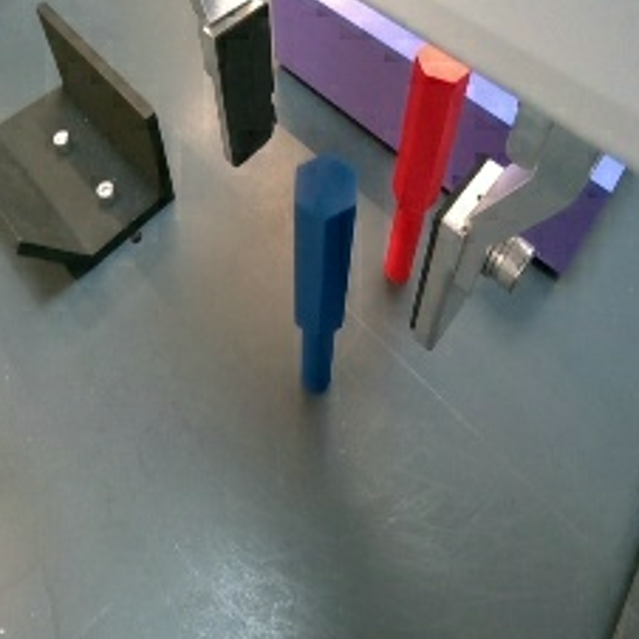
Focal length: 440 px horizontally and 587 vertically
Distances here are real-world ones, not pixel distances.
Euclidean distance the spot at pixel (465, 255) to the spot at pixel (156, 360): 16 cm.
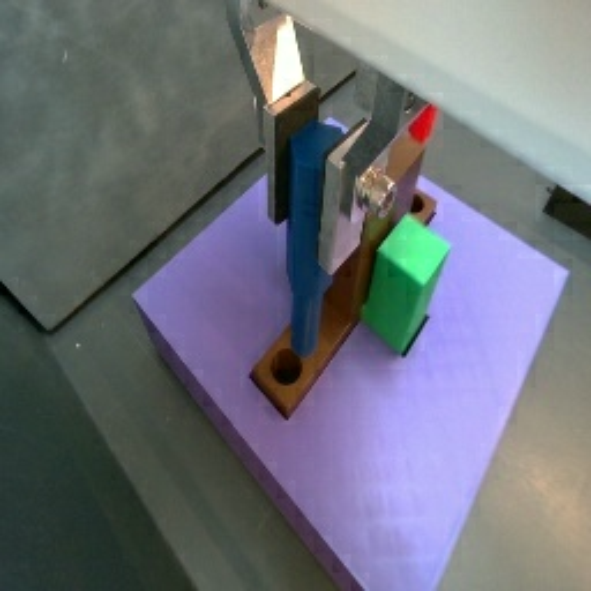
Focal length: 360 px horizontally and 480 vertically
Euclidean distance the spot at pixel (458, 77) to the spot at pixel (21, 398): 25 cm.
